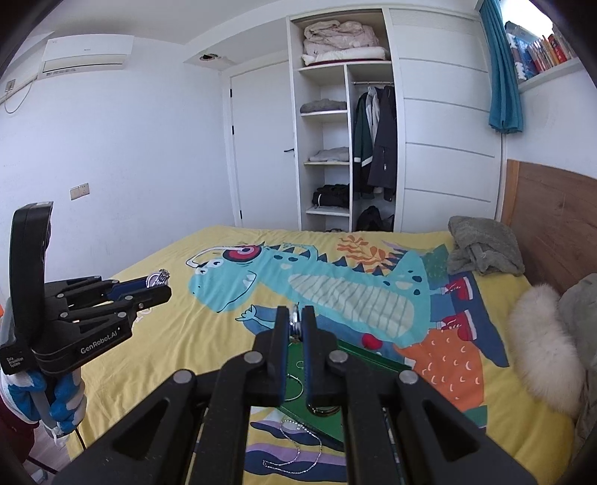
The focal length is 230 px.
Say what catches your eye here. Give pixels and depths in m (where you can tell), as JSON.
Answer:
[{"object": "tray", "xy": [369, 356], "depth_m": 0.467}, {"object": "thin silver chain", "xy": [299, 444]}, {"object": "small silver ring", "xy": [296, 320]}]

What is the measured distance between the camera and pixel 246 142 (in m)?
2.305

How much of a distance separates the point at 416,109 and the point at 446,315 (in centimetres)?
123.5

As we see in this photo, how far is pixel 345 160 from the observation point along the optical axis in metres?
1.520

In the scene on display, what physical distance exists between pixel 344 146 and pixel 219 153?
141.5cm

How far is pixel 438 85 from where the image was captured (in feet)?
3.043

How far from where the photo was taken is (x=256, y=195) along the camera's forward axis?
8.304 ft

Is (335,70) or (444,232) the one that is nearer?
(444,232)

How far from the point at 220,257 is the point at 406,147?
126.4 cm

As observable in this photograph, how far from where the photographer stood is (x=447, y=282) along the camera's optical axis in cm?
65.5

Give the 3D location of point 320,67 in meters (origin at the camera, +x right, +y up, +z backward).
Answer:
(0.183, 1.328, -1.258)

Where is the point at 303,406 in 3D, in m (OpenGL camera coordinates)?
(0.016, -0.312, -0.385)

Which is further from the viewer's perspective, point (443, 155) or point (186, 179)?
point (186, 179)

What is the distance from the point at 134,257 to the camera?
1.637 m

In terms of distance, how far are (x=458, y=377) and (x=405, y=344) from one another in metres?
0.171

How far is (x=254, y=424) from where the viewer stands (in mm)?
345

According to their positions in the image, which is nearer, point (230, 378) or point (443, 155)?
point (230, 378)

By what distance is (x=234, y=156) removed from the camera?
2442 millimetres
